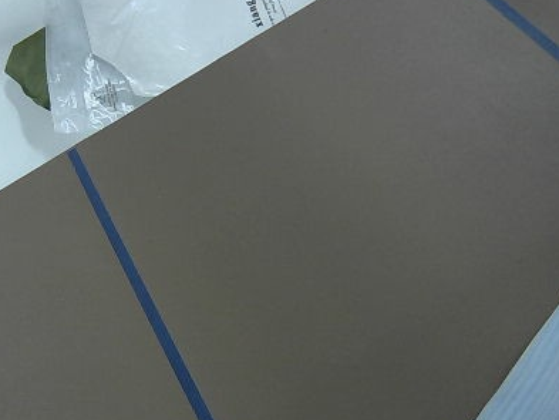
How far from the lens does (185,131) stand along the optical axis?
60.9cm

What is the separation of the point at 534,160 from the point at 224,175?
0.825 ft

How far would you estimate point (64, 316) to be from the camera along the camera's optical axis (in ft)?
1.77

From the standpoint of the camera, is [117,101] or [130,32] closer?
[117,101]

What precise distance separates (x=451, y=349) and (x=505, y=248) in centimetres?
8.9

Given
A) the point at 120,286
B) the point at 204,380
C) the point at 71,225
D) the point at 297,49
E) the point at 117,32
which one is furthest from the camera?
the point at 117,32

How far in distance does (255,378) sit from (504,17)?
0.38 m

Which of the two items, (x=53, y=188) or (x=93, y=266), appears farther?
(x=53, y=188)

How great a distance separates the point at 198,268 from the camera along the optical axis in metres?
0.54

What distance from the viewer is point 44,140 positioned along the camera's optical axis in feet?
2.53

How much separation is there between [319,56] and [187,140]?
0.15 m

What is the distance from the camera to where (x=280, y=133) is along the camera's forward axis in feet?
1.94

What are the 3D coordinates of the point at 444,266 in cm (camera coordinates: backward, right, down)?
(-50.4, 12.3, 4.3)

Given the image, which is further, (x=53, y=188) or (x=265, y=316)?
(x=53, y=188)

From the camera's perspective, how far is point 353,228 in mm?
533

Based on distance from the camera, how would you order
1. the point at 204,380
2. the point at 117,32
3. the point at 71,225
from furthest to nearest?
the point at 117,32
the point at 71,225
the point at 204,380

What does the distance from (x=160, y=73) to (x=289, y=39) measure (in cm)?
19.5

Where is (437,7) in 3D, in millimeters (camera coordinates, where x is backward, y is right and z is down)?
(-625, 144, -185)

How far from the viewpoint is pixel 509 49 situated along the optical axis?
58.8 cm

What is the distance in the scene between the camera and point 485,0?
0.62 meters

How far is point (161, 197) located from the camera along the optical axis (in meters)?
0.58

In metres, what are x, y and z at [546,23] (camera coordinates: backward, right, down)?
(-0.594, 0.230, -0.161)

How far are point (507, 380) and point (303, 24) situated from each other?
0.37 meters
